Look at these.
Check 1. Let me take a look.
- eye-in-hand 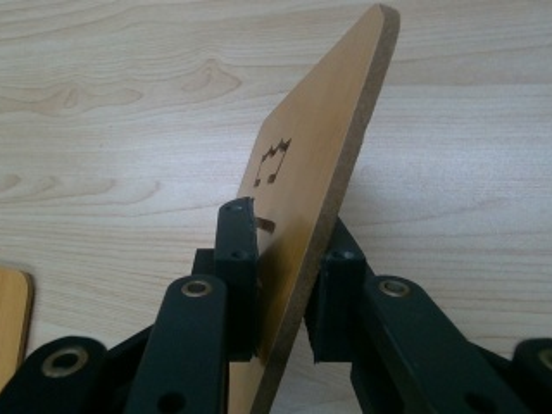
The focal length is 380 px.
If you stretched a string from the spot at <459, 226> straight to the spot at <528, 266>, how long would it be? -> 3.1 centimetres
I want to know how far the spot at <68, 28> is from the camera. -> 25.7 centimetres
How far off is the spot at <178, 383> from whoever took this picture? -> 5.1 centimetres
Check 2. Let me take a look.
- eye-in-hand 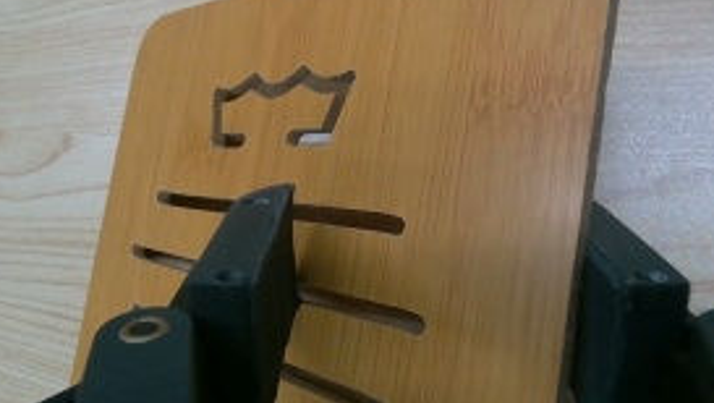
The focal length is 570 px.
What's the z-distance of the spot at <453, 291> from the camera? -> 8.0 centimetres
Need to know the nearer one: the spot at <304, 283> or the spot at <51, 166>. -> the spot at <304, 283>
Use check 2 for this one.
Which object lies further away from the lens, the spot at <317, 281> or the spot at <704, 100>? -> the spot at <704, 100>
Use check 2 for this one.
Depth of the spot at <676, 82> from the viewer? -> 12.0 centimetres
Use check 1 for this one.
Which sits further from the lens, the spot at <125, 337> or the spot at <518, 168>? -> the spot at <125, 337>
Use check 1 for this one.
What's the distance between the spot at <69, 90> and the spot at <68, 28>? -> 4.9 centimetres
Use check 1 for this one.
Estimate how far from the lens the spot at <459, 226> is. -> 17.9 centimetres
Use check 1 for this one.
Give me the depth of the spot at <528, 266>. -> 17.0 centimetres
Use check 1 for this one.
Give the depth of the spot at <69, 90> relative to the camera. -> 25.0 centimetres
